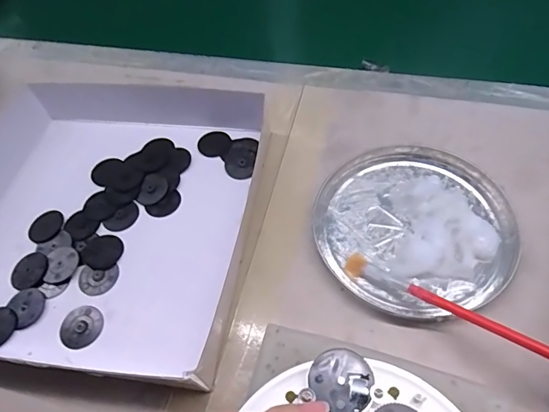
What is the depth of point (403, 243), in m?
0.28
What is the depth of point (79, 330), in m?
0.27
